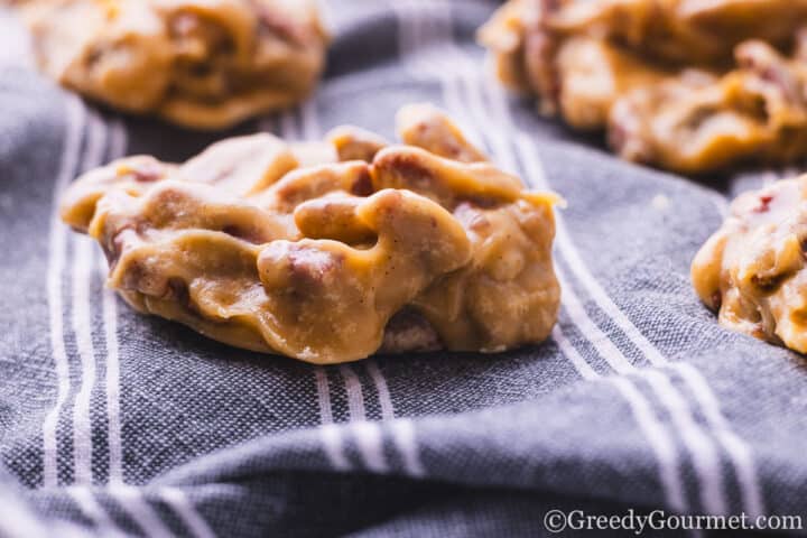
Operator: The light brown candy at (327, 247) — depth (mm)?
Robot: From the lens, the light brown candy at (327, 247) is about 201 millimeters away.
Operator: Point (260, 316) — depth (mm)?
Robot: From the lens, point (260, 316) is about 201 millimeters away.
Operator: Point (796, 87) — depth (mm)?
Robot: From the lens, point (796, 87) is about 255 millimeters away.
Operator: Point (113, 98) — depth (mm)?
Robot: From the lens, point (113, 98) is about 265 millimeters away.
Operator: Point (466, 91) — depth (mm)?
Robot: From the lens, point (466, 91) is about 294 millimeters away.
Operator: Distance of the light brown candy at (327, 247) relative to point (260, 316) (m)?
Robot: The actual distance between point (260, 316) and the light brown candy at (327, 247) is close to 0.012 meters.
